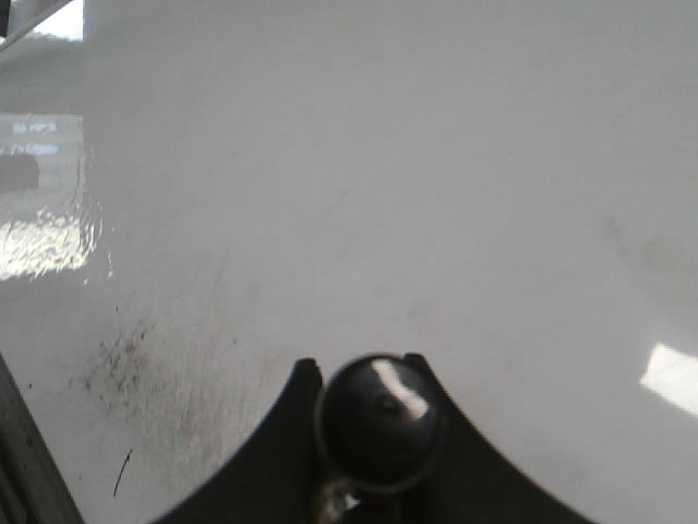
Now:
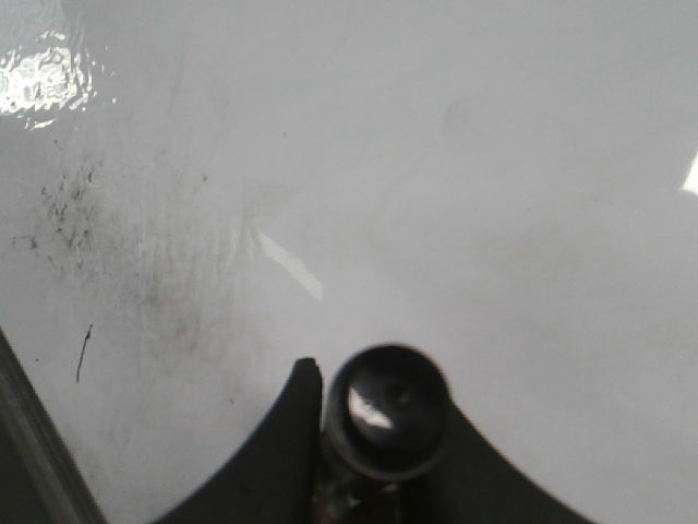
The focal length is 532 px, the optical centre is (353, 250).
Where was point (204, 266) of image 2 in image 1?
[229, 405]
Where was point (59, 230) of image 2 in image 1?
[111, 375]
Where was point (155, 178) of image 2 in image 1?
[196, 339]
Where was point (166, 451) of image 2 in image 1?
out of view
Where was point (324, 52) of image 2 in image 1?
[327, 263]
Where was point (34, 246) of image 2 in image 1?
[88, 386]
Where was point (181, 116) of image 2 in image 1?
[220, 296]
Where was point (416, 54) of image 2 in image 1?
[387, 269]
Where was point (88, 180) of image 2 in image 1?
[141, 339]
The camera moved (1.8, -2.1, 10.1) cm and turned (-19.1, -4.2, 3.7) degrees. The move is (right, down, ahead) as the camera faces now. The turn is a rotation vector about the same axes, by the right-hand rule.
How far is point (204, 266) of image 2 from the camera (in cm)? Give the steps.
Same point in image 1: (229, 405)
Lens distortion: small
Corrected for the turn = (229, 405) rotated by (19.1, 4.2, -3.7) degrees = (278, 229)
Disparity in x = 278 - 204 = 74 px
Pixels from centre = 278 - 353 = -75 px
Depth = (focal length * move right - pixels from centre * move ahead) / disparity = (532 * 1.8 - (-75) * 10.1) / 74 = (957.6 - (-757.5)) / 74 = 1715.1 / 74 = 23.2 cm
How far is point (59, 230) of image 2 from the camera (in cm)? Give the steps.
Same point in image 1: (111, 375)
Lens distortion: small
Corrected for the turn = (111, 375) rotated by (19.1, 4.2, -3.7) degrees = (165, 208)
Disparity in x = 165 - 59 = 106 px
Pixels from centre = 165 - 353 = -188 px
Depth = (focal length * move right - pixels from centre * move ahead) / disparity = (532 * 1.8 - (-188) * 10.1) / 106 = (957.6 - (-1898.8)) / 106 = 2856.4 / 106 = 26.9 cm
